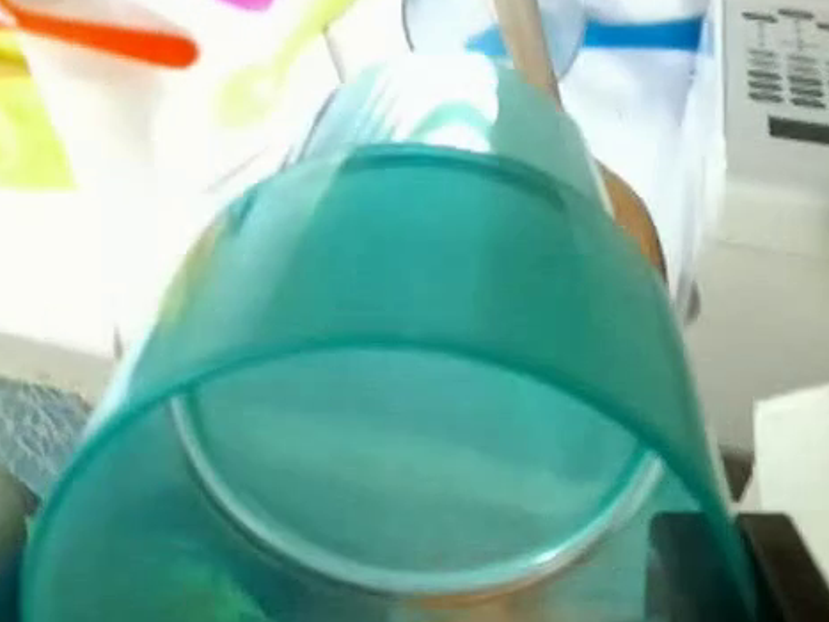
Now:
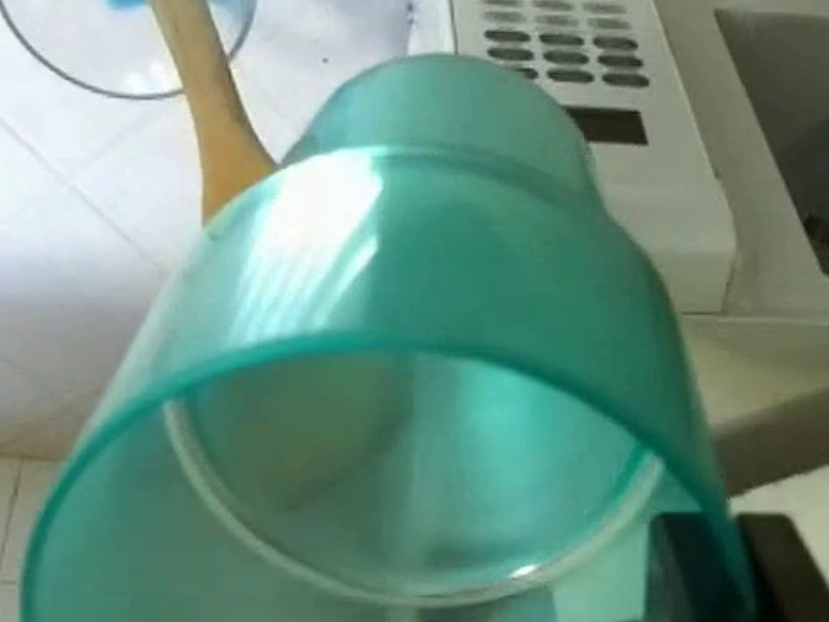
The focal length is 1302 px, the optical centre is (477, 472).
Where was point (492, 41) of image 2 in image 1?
[752, 77]
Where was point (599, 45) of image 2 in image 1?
out of view
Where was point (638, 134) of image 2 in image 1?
out of view
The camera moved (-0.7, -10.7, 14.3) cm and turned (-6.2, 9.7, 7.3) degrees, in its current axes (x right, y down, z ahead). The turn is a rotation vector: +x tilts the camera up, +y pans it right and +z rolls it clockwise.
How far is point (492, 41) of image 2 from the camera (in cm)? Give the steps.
Match in image 1: (752, 77)
Lens distortion: small
Corrected for the turn = (752, 77) rotated by (6.2, -9.7, -7.3) degrees = (472, -93)
Shift in y = -93 - 41 = -134 px
Pixels from centre = -93 - 472 = -565 px
Depth = (focal length × move down - pixels from centre × move ahead) / shift = (1302 × (-10.7) - (-565) × 14.3) / (-134) = (-13931.4 - (-8079.5)) / (-134) = -5851.9 / (-134) = 43.7 cm
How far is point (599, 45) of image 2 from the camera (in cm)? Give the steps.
Match in image 1: out of view, so can't triangulate
Estimated depth ≈ 43.6 cm
